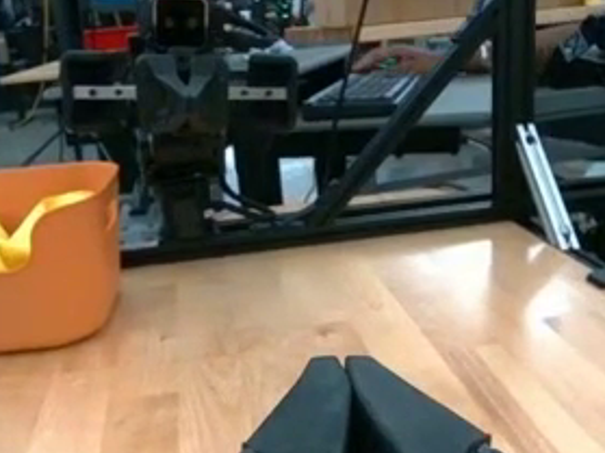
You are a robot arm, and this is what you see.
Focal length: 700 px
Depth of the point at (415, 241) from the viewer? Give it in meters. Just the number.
0.754
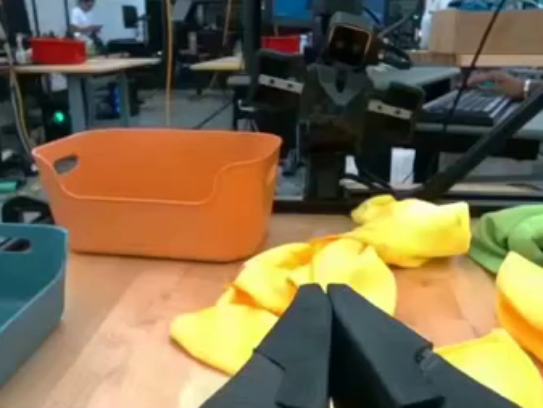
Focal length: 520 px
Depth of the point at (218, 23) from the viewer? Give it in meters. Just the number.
5.392
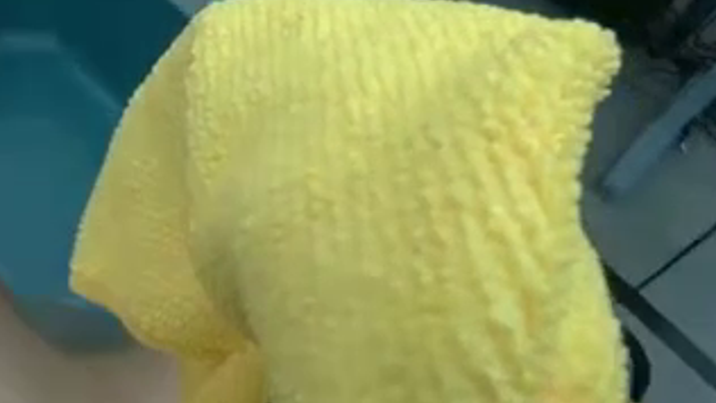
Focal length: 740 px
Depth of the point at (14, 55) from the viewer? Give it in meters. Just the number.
0.395
